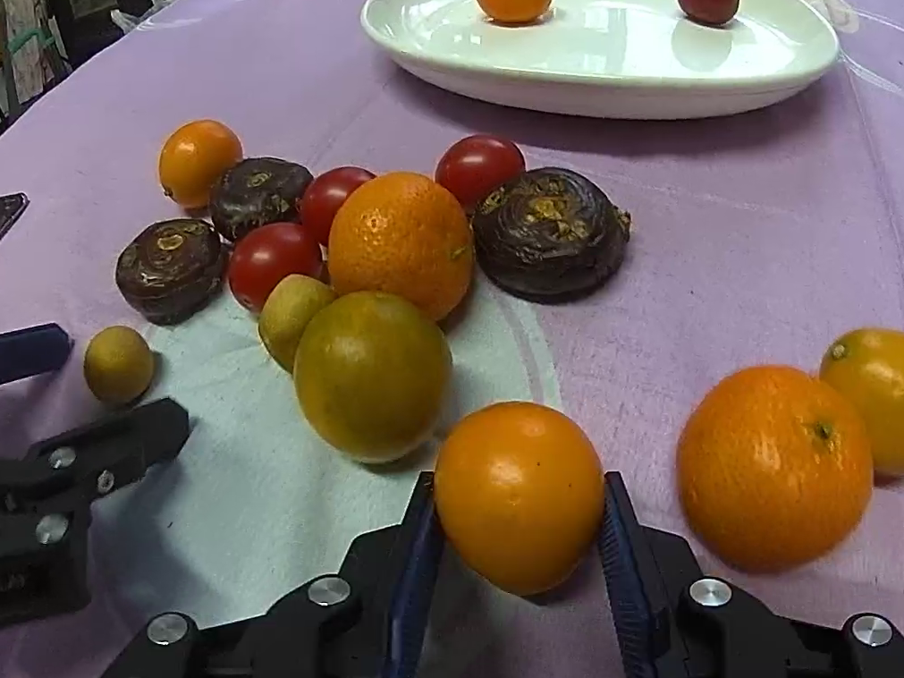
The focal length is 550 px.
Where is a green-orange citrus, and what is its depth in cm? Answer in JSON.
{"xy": [372, 376], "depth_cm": 11.2}
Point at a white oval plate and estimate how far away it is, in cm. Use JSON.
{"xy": [609, 94], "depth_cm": 18.0}
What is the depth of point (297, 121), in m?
0.238
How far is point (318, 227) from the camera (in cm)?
16.4
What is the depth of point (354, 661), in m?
0.064
